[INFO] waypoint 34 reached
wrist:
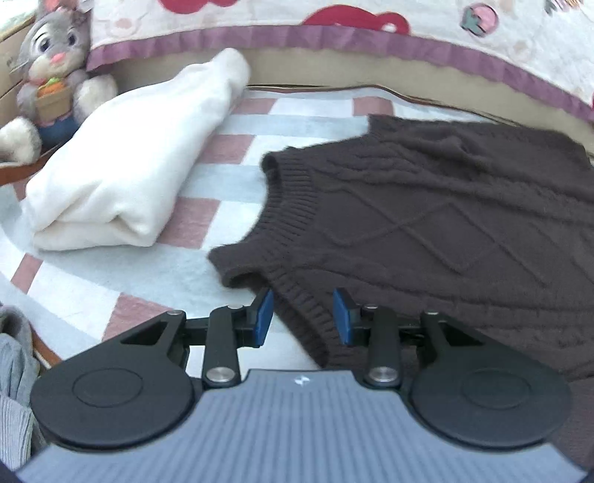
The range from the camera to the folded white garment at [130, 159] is 24.7 centimeters.
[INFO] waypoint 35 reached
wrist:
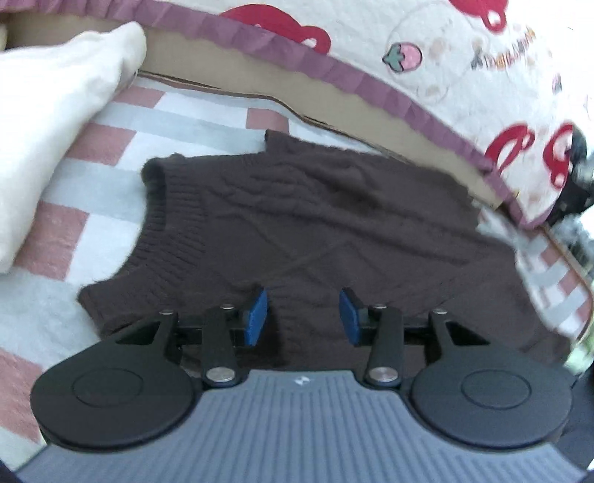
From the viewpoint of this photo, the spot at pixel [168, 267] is 17.6 centimeters away.
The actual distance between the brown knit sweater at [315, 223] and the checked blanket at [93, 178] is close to 21.8 centimeters.
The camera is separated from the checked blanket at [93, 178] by 19.2 centimeters.
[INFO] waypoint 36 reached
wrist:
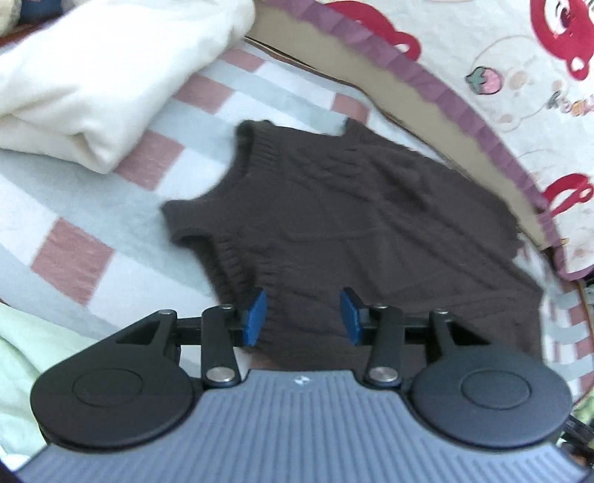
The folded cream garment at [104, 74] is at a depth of 14.7 centimeters.
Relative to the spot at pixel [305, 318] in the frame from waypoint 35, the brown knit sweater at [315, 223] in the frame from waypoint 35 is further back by 7.3 centimeters.
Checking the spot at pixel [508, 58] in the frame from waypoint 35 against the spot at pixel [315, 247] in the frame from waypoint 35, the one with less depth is the spot at pixel [315, 247] in the frame from waypoint 35.
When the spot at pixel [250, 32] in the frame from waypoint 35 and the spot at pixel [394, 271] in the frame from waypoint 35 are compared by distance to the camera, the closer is the spot at pixel [394, 271] in the frame from waypoint 35.
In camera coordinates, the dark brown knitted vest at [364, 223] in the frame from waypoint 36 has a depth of 29.4 centimeters.
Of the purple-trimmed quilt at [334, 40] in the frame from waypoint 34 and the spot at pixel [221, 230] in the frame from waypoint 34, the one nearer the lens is the spot at pixel [221, 230] in the frame from waypoint 34.
